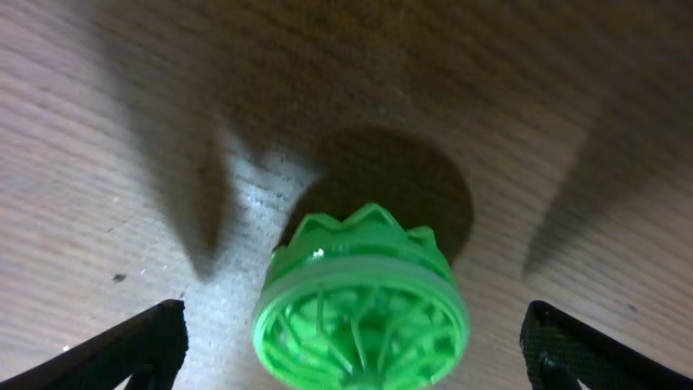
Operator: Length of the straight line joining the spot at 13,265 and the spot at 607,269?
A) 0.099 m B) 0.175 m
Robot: B)
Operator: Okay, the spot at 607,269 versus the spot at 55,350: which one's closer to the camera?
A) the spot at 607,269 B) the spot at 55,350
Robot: A)
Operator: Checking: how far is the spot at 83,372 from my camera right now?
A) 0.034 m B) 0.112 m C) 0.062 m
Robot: C)
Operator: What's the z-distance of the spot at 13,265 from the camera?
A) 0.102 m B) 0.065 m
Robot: A)
